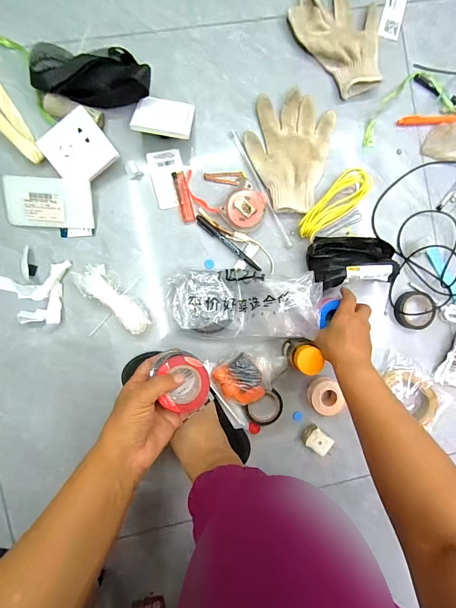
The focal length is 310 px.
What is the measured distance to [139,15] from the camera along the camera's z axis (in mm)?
512

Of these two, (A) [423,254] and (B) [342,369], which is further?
(A) [423,254]

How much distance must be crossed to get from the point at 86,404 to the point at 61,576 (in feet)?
0.975

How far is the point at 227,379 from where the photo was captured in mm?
505

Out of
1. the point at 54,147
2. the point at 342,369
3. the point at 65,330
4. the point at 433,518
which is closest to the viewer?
the point at 433,518

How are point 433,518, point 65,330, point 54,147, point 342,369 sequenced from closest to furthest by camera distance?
point 433,518
point 342,369
point 54,147
point 65,330

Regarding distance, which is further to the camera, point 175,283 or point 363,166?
point 363,166

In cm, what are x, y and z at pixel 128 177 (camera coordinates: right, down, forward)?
(-16.4, -20.9, 51.2)

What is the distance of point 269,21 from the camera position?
1.734 ft

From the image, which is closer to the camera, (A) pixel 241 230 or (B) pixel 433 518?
(B) pixel 433 518

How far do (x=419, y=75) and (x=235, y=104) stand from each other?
1.125 ft

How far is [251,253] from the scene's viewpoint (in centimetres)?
54.3

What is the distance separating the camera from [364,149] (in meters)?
0.561

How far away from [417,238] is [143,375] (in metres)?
0.535

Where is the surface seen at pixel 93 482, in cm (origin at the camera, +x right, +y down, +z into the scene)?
(-12.8, 17.0, 29.6)

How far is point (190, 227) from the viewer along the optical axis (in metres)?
0.535

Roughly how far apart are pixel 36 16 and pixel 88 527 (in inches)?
28.42

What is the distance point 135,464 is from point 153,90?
0.559m

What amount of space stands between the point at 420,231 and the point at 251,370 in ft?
1.348

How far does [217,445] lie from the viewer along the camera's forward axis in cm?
45.5

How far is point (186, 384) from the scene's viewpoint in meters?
0.402

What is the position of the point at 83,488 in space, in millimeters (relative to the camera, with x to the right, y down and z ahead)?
(-136, 173, 291)

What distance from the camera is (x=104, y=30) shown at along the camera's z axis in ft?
1.646
